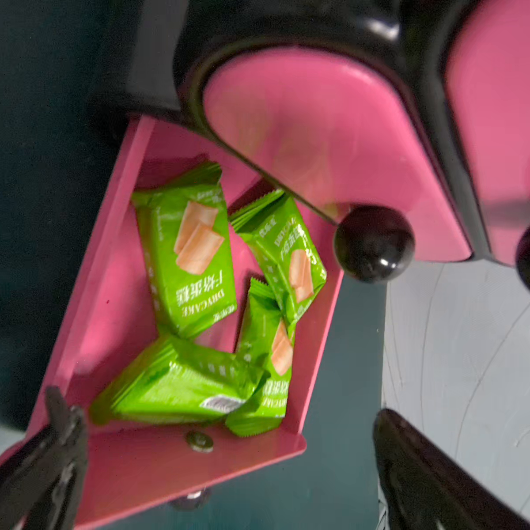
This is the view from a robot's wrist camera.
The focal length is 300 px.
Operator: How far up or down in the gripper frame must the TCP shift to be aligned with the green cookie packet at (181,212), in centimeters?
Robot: Up: 4.5 cm.
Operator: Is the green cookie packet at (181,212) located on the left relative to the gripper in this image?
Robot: Yes.
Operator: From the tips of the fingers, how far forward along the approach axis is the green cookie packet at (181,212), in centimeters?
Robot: Approximately 6.4 cm.
